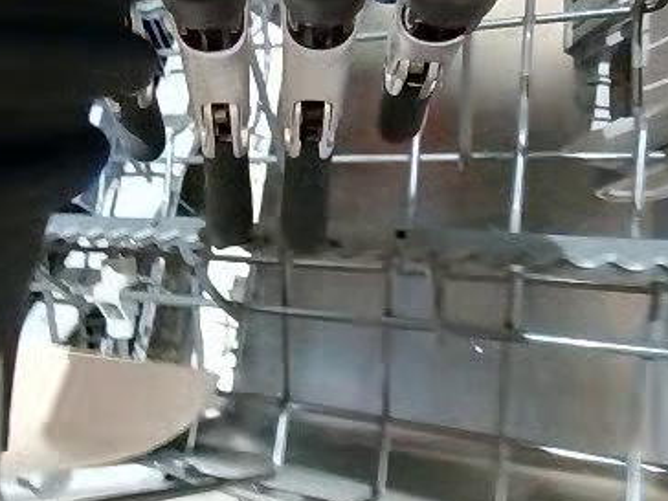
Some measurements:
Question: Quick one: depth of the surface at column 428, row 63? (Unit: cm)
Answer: 13.7cm.

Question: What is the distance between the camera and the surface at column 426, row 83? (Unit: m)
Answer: 0.146m.

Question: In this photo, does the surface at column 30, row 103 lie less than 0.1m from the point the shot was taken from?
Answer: Yes.

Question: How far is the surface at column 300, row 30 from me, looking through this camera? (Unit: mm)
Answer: 128mm.

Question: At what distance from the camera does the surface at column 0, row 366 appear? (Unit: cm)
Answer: 6.5cm.

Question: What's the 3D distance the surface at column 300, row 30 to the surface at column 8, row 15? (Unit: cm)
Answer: 8.9cm.

